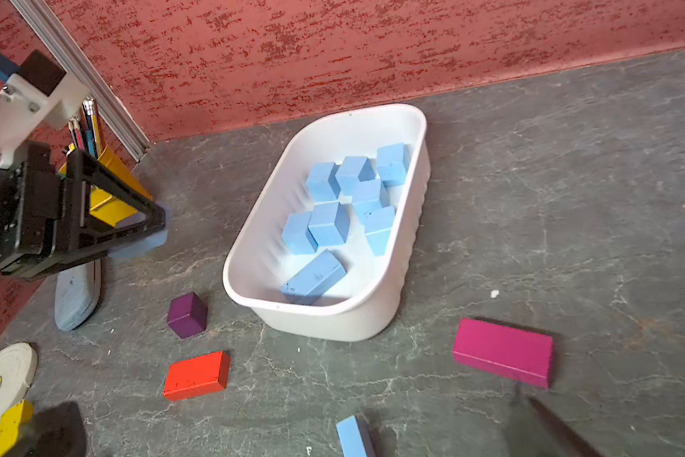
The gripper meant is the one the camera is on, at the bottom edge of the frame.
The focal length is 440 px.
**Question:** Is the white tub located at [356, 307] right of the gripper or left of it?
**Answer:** right

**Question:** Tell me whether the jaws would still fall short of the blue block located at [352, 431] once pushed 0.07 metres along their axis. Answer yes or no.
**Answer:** yes

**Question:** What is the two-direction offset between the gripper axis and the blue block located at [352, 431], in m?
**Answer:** right by 0.040 metres and down by 0.182 metres

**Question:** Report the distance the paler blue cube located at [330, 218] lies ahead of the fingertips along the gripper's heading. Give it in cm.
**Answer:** around 32.2 centimetres

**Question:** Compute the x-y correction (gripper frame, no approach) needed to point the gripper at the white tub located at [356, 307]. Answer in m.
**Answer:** right by 0.048 metres and down by 0.137 metres

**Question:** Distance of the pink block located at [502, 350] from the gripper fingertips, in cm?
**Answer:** around 25.7 centimetres

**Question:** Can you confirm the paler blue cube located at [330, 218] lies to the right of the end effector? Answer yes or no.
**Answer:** yes

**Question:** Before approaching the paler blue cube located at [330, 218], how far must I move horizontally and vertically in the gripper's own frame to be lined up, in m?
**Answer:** right by 0.038 metres and down by 0.142 metres

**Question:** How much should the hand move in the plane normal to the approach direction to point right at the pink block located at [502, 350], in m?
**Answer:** right by 0.144 metres and down by 0.142 metres

